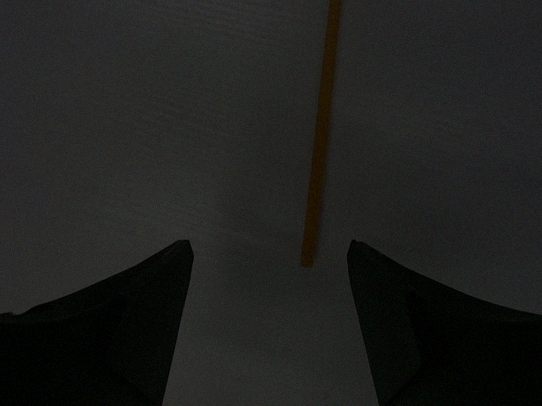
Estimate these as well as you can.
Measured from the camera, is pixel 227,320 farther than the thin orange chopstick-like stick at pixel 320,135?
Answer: Yes
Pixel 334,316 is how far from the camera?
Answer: 18.9 centimetres
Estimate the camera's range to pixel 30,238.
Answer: 19.5 centimetres
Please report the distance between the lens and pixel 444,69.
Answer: 14.7 centimetres
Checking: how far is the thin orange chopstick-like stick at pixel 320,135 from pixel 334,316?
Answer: 10.2 centimetres
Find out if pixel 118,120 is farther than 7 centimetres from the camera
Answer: Yes
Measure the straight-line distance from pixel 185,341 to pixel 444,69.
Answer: 20.3 centimetres
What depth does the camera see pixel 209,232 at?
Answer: 18.2 centimetres
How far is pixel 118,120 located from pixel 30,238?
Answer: 9.4 centimetres
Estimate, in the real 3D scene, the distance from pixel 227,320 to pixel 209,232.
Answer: 5.7 centimetres
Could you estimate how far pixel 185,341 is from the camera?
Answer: 20.5 centimetres
